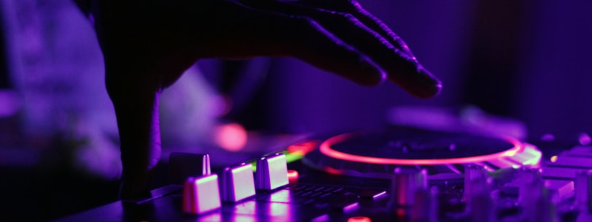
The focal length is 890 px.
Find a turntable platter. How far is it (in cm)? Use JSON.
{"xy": [417, 152], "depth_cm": 56.6}
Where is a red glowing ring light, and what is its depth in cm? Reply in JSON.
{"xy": [412, 162], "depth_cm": 53.8}
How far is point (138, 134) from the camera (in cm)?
50.0
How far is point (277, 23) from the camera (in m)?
0.456
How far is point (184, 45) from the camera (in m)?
0.489
